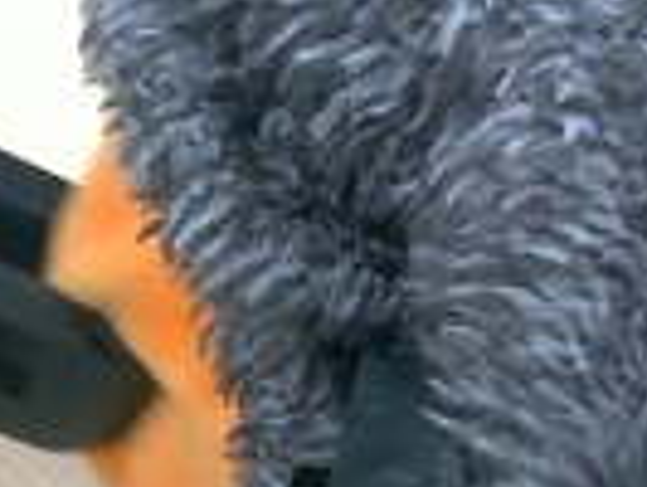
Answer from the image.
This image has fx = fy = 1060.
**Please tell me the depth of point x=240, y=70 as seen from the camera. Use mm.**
It's about 97mm away.

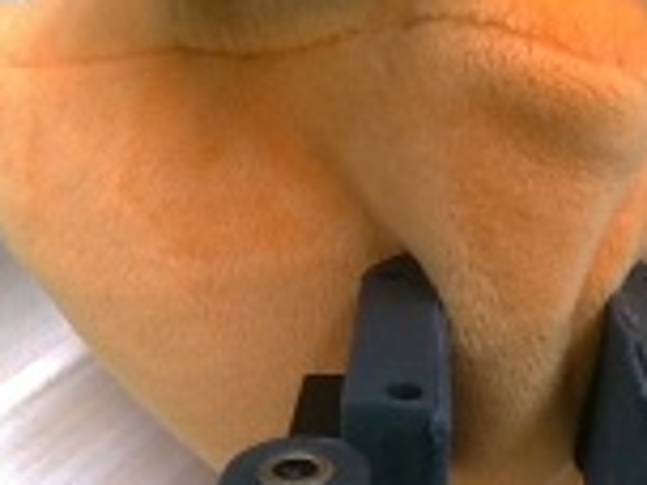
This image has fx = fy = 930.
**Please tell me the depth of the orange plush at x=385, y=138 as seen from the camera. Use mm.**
It's about 86mm away.

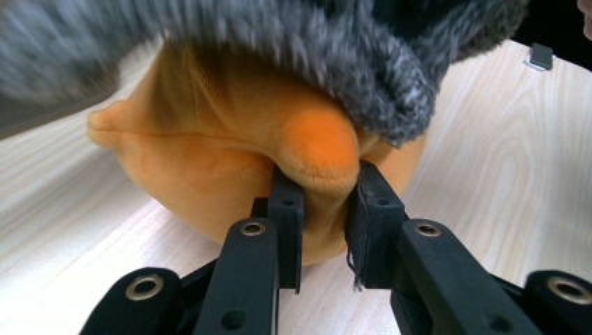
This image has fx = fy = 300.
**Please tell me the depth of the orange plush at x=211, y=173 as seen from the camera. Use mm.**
It's about 101mm away.

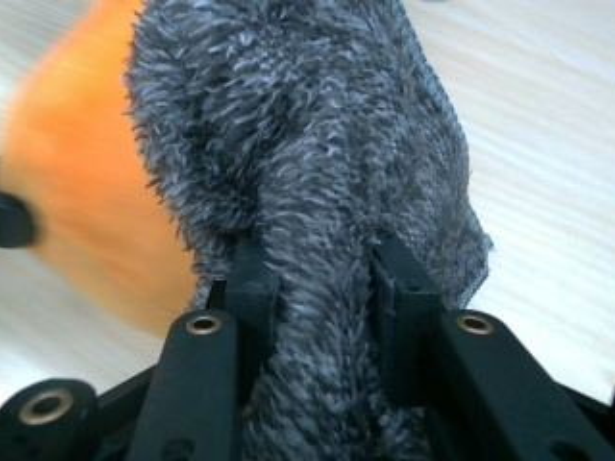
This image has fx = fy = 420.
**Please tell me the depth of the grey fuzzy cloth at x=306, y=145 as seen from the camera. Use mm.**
It's about 85mm away.

